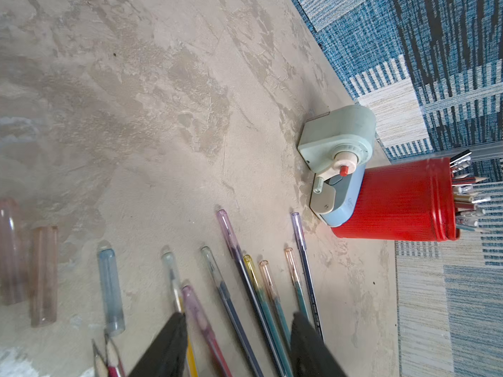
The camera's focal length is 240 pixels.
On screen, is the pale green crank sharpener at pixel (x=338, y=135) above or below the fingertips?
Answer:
The pale green crank sharpener at pixel (x=338, y=135) appears above the fingertips in the picture.
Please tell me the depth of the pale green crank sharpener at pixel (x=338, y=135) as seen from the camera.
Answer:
It's 28.7 centimetres away.
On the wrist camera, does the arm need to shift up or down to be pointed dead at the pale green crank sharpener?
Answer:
Needs to go up.
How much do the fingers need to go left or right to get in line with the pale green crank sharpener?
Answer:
Best guess: 11.7 centimetres to the right.
